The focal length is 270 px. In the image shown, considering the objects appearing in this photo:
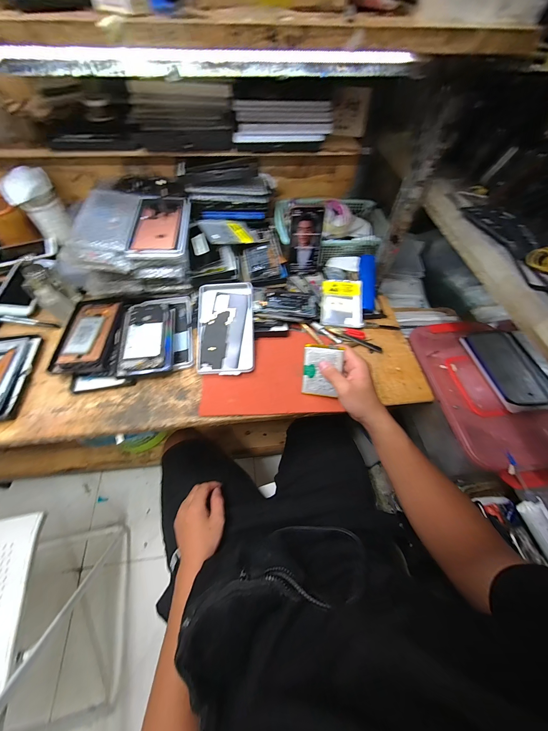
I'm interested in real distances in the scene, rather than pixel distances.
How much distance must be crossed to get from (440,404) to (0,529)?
952mm

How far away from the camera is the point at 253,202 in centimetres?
61.8

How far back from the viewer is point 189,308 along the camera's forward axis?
0.57 meters

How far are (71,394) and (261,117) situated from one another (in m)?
0.61

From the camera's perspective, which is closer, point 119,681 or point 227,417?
point 227,417

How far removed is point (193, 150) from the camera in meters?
0.54

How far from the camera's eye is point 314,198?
71.6 centimetres

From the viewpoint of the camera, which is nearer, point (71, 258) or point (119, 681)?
point (71, 258)

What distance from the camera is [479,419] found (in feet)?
1.63

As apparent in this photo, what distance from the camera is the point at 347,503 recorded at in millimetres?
543

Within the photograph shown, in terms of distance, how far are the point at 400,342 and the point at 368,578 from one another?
40.3 cm

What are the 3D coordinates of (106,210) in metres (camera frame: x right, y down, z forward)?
(-0.320, -0.296, 0.518)

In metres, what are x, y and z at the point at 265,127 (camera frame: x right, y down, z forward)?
(-0.017, -0.461, 0.526)

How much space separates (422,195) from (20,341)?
0.78 m

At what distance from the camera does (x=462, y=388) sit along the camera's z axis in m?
0.53

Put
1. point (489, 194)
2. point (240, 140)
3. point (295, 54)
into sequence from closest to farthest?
1. point (295, 54)
2. point (489, 194)
3. point (240, 140)

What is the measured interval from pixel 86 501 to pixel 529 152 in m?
1.42

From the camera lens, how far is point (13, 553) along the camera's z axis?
22.43 inches

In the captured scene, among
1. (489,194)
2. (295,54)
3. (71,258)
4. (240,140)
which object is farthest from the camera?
(240,140)

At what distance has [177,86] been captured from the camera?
46.9 cm

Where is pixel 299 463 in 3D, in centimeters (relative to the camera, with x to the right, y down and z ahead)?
(5.9, 22.8, 63.2)

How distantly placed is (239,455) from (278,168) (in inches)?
32.18

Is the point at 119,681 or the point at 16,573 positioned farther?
the point at 119,681
